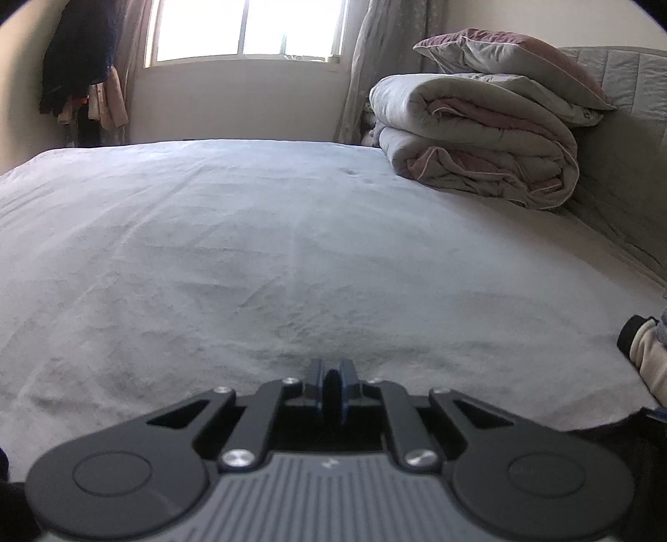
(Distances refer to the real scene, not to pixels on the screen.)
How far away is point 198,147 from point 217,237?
668mm

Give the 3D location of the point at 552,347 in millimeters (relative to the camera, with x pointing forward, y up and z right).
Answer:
(191, -42, 172)

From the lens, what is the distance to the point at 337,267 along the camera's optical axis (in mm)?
254

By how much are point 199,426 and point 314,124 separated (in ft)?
6.829

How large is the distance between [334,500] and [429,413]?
0.148ft

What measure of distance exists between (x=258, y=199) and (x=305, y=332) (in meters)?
0.264

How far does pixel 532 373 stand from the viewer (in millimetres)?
168

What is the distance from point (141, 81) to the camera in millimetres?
1457

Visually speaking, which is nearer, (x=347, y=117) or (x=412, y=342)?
(x=412, y=342)

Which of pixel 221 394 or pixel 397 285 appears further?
pixel 397 285

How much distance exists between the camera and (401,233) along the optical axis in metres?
0.339

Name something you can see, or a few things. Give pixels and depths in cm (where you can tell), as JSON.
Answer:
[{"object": "padded headboard", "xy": [625, 138]}, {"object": "pillow", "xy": [512, 58], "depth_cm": 46.5}]

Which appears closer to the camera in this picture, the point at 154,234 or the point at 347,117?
the point at 154,234

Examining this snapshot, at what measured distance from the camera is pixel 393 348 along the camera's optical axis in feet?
0.591

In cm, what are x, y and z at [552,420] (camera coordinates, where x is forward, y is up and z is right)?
(13.5, -7.5, 13.1)

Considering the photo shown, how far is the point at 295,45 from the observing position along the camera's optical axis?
1.611m

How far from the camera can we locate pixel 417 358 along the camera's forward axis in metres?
0.175

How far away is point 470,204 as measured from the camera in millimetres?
507
